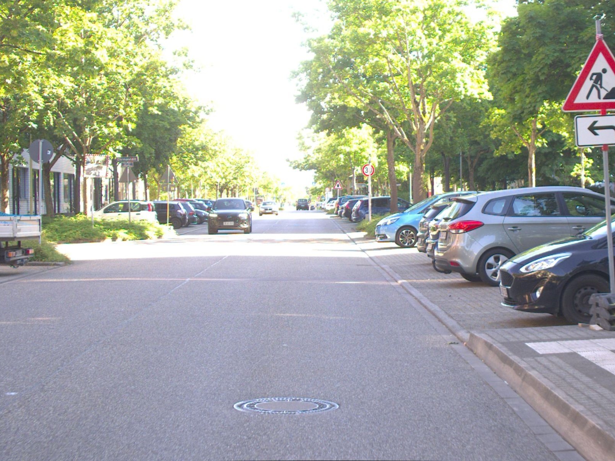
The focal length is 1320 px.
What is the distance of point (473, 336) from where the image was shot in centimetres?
1432

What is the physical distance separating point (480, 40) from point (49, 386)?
38.1 meters

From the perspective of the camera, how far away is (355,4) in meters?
51.8

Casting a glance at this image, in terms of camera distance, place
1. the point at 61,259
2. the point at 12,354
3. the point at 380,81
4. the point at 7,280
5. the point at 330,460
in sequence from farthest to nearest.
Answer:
the point at 380,81 > the point at 61,259 > the point at 7,280 > the point at 12,354 > the point at 330,460

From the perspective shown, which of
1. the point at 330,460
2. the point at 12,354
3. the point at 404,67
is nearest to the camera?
the point at 330,460

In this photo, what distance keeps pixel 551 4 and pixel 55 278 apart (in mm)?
13223

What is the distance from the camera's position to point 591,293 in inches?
568

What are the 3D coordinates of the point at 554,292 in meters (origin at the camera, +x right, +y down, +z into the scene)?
(2.73, 0.69, 14.54)

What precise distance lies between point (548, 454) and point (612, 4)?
19.6 m

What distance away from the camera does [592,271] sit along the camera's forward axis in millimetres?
14290

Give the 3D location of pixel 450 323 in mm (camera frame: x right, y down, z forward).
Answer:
(1760, 1136, 16215)

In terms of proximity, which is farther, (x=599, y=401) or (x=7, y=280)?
(x=7, y=280)

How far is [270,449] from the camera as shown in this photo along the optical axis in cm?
803

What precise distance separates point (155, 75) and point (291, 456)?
45.2 meters

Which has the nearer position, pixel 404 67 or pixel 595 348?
pixel 595 348

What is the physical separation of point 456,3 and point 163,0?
13185 mm

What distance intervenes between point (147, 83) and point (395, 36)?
1034cm

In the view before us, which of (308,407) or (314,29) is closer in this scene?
(308,407)

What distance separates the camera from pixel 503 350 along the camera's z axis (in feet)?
39.9

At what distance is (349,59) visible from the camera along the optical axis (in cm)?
6237

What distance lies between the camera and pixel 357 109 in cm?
6324

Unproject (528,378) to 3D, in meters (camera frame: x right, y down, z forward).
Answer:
(1.79, 1.20, 10.65)

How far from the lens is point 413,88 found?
56.1 metres
